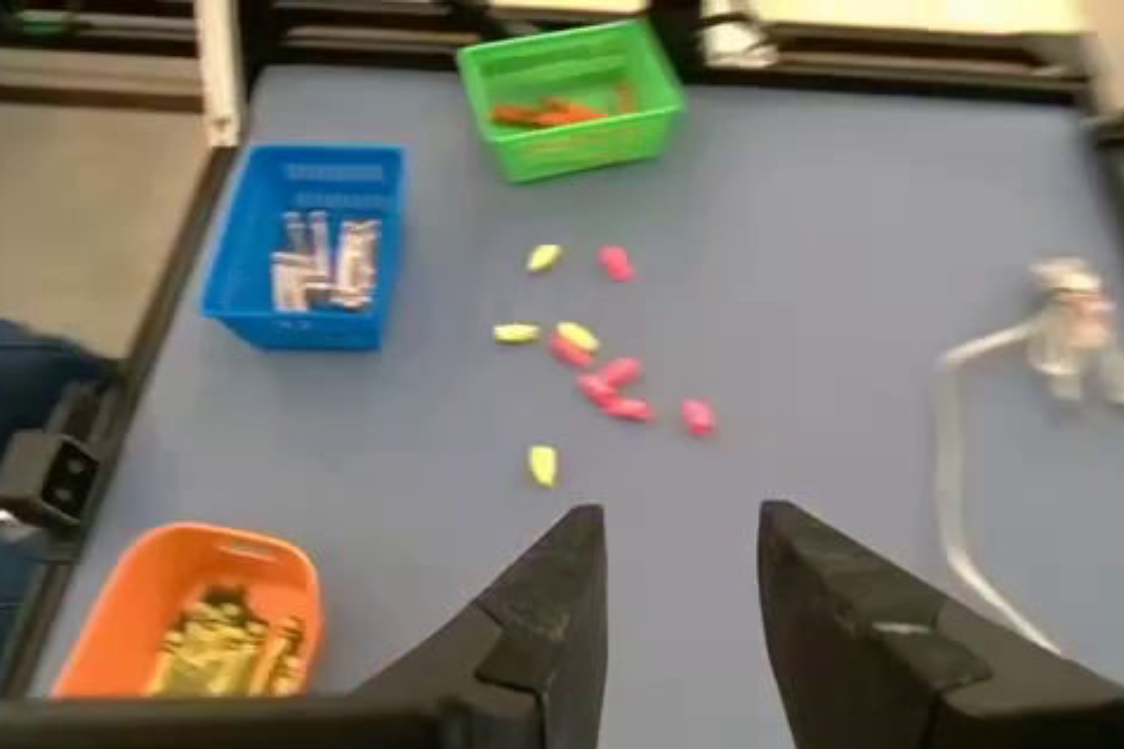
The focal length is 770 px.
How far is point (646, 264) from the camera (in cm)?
58.1
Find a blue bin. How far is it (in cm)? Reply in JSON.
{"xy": [342, 180], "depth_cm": 57.5}
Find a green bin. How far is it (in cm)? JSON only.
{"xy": [573, 62], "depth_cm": 64.6}
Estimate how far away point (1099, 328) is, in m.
0.524
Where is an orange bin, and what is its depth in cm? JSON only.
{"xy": [192, 557], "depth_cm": 41.8}
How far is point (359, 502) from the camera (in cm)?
47.9
